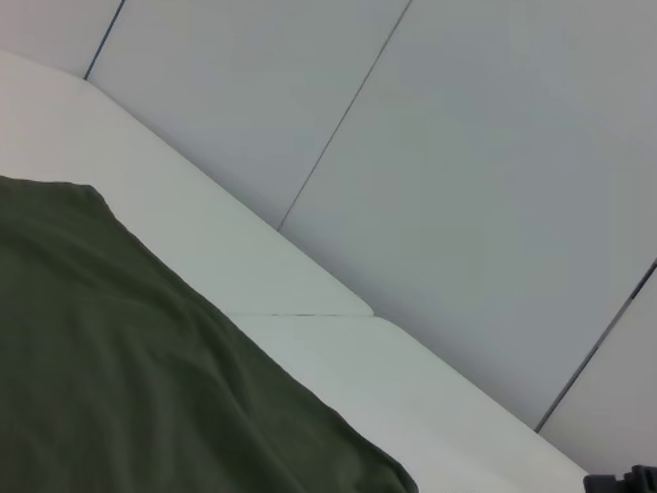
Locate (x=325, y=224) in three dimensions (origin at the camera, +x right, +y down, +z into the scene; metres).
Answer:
(-0.003, -0.028, 0.985)

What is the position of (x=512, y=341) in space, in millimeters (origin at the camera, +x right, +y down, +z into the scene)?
(196, 102, 871)

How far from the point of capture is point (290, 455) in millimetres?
479

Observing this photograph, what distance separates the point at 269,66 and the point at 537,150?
364mm

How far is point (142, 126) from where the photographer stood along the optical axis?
1.090 metres

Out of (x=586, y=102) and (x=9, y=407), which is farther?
(x=586, y=102)

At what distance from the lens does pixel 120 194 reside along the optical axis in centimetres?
77.2

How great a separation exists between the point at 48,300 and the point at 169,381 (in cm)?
9.1

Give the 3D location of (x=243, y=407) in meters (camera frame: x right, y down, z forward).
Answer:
(-0.052, 0.099, 0.493)

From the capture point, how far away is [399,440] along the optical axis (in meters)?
0.604

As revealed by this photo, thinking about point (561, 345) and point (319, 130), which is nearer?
point (561, 345)

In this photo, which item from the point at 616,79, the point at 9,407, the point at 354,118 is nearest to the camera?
the point at 9,407

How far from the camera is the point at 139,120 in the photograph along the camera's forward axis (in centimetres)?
111.8

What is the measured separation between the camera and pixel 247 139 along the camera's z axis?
1042mm

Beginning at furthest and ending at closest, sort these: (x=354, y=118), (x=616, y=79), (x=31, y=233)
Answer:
(x=354, y=118), (x=616, y=79), (x=31, y=233)

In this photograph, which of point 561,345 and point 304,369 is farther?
point 561,345

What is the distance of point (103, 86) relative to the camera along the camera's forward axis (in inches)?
45.15

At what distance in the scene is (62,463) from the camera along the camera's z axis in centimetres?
36.2

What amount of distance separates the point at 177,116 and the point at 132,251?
487mm

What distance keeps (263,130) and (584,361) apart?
1.567 feet

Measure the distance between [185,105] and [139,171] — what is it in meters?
0.229

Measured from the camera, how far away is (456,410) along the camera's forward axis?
740 millimetres

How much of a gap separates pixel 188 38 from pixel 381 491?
2.517 feet
